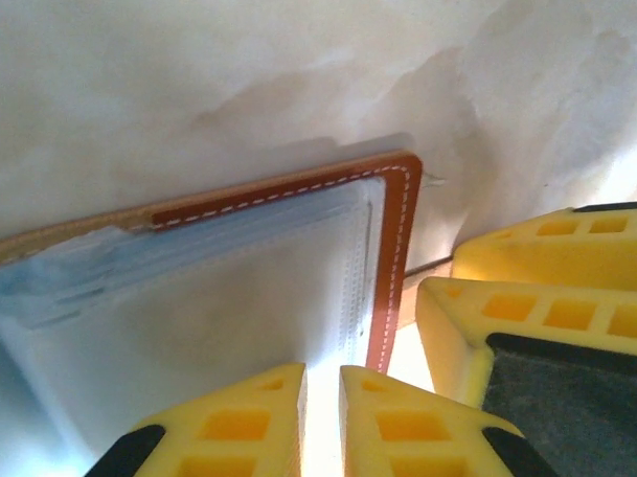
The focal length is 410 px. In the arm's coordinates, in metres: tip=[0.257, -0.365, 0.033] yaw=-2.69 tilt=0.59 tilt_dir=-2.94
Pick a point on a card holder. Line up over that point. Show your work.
Card holder: pixel (142, 309)
Going straight down, the gripper lands at: (305, 359)
Offset right in the image: about -0.030 m
Offset up in the image: about 0.032 m
Image right, in the arm's axes = (cos(yaw), sin(yaw)) = (cos(-2.69), sin(-2.69)) = (-0.900, -0.436)
Image up, in the arm's axes = (-sin(yaw), cos(yaw)) = (0.436, -0.900)
Move = offset right * image right + offset up * image up = -0.030 * (-0.900, -0.436) + 0.032 * (0.436, -0.900) = (0.041, -0.016) m
New position = tip + move = (0.257, -0.365) + (0.041, -0.016) = (0.298, -0.381) m
Distance to move = sqrt(0.041^2 + (-0.016)^2) = 0.044 m
Already lined up (within 0.02 m)? 0.044 >= 0.02, so no
